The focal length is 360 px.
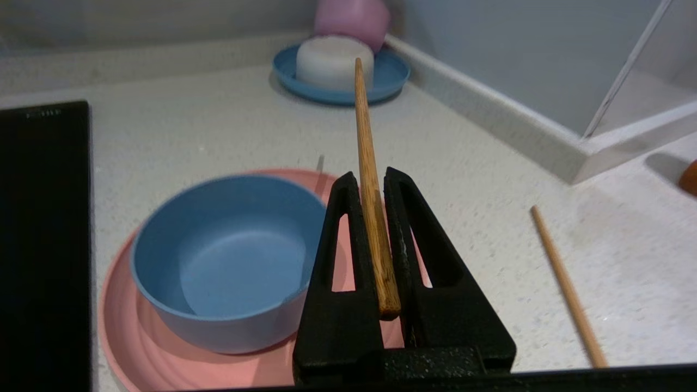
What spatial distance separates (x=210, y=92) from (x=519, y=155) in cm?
39.7

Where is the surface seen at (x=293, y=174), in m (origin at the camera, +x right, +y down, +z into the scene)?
(-0.045, -0.022, 0.307)

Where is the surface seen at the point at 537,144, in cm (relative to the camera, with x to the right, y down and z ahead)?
(20.9, -6.0, 38.2)

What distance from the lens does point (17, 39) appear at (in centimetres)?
42.3

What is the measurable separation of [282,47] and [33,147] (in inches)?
14.07

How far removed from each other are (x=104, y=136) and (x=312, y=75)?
0.247m

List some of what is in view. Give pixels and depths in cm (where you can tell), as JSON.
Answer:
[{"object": "bowl", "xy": [223, 261], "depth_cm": 24.5}, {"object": "counter", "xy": [490, 179], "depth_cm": 36.2}, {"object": "plate", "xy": [136, 337], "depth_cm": 19.8}, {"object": "chopstick", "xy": [371, 185]}]

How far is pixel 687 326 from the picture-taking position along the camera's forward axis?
240 millimetres

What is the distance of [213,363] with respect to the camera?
0.198 metres

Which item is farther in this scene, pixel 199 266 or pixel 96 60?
pixel 96 60

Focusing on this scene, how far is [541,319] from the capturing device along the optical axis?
240 mm

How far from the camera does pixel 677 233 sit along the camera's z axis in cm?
31.5

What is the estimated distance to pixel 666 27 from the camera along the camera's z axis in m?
0.300

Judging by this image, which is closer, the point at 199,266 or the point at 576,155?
the point at 199,266

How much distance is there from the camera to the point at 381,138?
1.353ft

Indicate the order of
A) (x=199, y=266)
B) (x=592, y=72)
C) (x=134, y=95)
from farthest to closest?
(x=134, y=95) > (x=592, y=72) > (x=199, y=266)

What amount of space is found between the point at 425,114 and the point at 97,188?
37.3 cm

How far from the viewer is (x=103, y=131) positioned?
1.256ft
